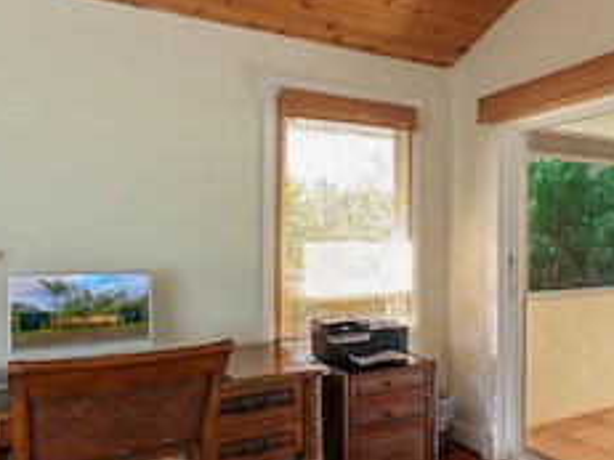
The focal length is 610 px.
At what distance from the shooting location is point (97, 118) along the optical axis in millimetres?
3087

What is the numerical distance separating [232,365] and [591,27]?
2.20 m

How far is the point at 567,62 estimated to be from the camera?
2.81 metres

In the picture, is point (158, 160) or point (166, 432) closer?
point (166, 432)

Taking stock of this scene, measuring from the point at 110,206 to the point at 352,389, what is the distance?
1.35 meters

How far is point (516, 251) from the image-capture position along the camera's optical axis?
328 centimetres

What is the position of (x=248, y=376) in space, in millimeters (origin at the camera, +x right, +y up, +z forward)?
(-185, -569, 2466)

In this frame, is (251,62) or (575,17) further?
(251,62)

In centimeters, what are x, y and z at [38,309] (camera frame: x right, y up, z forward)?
(-102, -35, 289)

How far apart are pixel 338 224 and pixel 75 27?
1.43m

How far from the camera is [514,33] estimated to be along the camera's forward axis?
3203 mm

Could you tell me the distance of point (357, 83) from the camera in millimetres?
3499

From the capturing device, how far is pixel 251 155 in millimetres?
3291

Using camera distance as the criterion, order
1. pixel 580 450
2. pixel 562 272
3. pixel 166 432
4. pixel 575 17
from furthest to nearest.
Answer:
pixel 562 272
pixel 580 450
pixel 575 17
pixel 166 432

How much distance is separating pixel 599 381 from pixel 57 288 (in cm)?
335

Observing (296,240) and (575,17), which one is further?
(296,240)

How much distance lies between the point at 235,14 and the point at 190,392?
198cm

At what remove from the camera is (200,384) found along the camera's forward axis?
1.90 meters

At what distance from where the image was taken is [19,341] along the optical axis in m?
2.87

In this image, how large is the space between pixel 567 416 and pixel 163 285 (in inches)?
107

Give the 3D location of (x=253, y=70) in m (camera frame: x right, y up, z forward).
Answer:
(-0.20, 0.78, 3.31)

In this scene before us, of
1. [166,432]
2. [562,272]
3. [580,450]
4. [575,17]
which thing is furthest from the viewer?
[562,272]

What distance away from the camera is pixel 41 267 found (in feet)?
9.83
